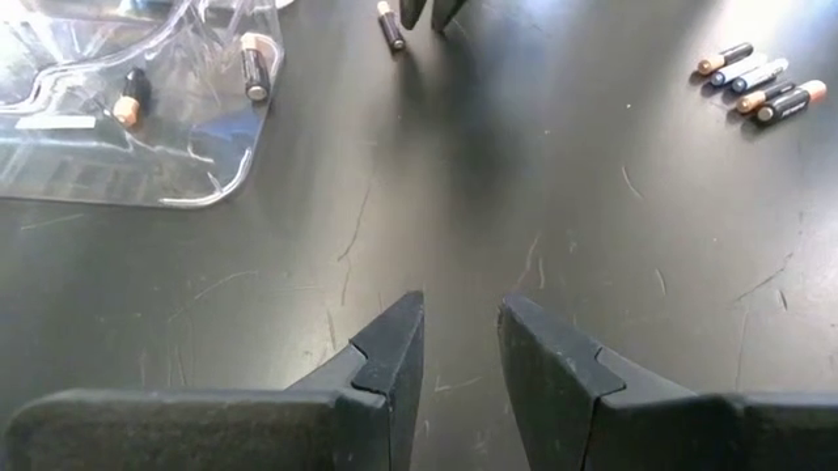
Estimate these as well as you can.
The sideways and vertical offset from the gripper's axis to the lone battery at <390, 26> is 3.4 cm to the left and 9.6 cm up.
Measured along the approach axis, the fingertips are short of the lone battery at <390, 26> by 24.3 cm.
